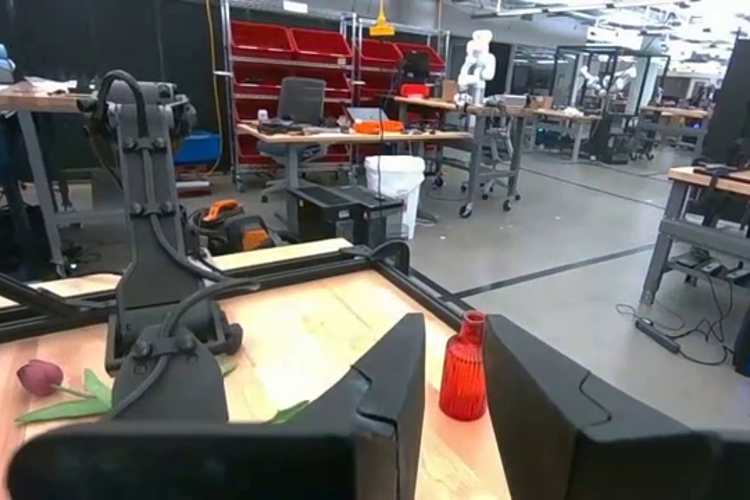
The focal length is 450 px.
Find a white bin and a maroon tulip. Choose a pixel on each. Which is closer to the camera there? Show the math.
White bin: at (395, 172), depth: about 313.4 cm
Maroon tulip: at (40, 374), depth: about 51.2 cm
Comparison: 51.2 < 313.4
Answer: maroon tulip
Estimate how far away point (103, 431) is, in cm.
3.4
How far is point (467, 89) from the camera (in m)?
3.904
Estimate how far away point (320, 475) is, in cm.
3.5
